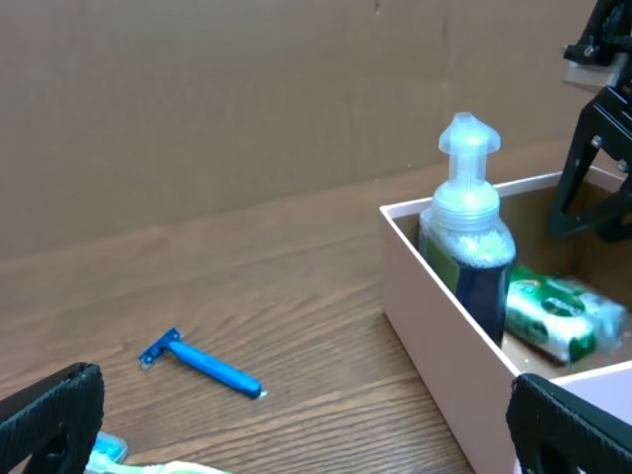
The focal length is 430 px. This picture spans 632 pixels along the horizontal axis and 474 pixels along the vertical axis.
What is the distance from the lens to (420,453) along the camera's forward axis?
0.861 feet

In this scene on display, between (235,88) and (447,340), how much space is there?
42.7cm

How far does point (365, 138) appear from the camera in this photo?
2.053 feet

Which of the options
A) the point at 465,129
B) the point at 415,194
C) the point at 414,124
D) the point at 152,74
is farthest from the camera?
the point at 414,124

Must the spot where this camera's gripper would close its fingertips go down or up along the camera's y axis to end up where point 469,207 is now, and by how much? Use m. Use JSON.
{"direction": "up", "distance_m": 0.053}

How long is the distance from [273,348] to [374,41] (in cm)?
42.5

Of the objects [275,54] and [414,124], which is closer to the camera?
[275,54]

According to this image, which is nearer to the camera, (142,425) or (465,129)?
(465,129)

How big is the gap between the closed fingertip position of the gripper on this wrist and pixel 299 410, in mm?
223

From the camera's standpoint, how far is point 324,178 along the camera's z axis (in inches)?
25.03

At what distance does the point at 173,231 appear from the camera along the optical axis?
575mm

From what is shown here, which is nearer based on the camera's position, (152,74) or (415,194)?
(152,74)

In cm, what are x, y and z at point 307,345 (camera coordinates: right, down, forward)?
(-0.7, 9.0, 35.5)

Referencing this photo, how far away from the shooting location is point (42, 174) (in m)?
0.526

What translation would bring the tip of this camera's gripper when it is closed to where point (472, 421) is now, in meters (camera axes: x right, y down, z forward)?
(0.089, 0.067, 0.139)

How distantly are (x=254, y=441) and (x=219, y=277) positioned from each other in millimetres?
213

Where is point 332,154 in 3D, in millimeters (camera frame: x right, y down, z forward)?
(24, -119, 623)

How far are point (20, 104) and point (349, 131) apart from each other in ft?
1.355

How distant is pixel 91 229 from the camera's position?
574mm

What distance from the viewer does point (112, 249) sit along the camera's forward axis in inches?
21.62

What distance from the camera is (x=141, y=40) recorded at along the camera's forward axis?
49.2cm

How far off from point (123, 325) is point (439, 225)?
308mm

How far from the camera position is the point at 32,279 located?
0.504 meters

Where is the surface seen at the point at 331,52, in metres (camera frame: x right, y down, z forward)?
(0.020, -0.241, 0.558)

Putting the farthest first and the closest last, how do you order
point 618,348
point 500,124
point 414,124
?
1. point 500,124
2. point 414,124
3. point 618,348

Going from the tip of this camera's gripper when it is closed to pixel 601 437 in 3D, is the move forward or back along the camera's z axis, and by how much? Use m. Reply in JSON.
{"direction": "back", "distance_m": 0.027}

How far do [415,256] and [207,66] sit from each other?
0.388 m
